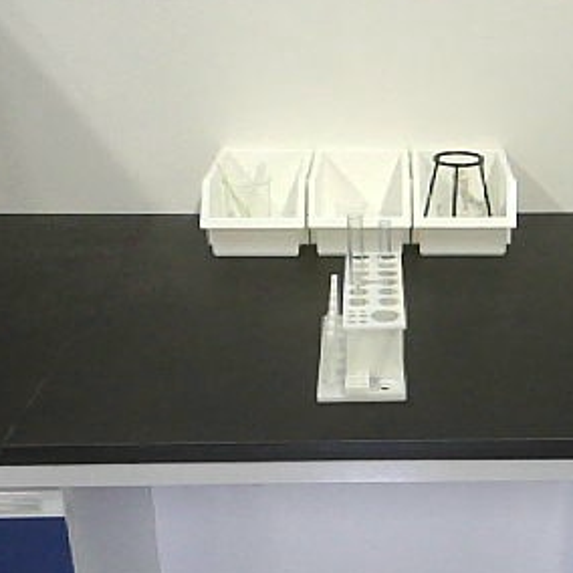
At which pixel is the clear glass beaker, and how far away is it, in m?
(245, 190), 1.626 m
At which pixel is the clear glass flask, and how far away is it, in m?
(459, 190), 1.603 m
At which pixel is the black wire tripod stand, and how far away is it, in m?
(456, 166), 1.629 m
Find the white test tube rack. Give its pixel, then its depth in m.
(364, 337), 1.092 m
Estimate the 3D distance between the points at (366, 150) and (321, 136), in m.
0.076
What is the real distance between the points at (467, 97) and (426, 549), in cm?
72.6
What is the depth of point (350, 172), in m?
1.649
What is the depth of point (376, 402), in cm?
109.9
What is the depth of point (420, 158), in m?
1.633
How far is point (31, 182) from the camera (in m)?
1.679
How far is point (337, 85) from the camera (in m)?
1.604
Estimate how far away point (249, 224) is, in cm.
148.4
